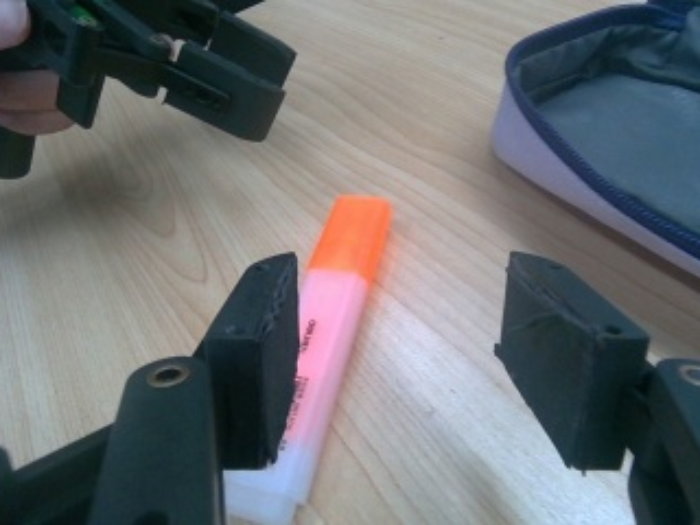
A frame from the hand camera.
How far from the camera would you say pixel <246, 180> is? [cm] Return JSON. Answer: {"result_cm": 24.4}
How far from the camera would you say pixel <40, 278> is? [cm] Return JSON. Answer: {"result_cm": 22.4}
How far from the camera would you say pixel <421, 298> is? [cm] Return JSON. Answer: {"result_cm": 17.6}
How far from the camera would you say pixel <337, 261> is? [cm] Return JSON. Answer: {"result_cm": 17.4}
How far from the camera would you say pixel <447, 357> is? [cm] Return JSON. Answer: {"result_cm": 15.9}
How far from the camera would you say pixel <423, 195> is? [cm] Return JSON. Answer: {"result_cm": 21.2}
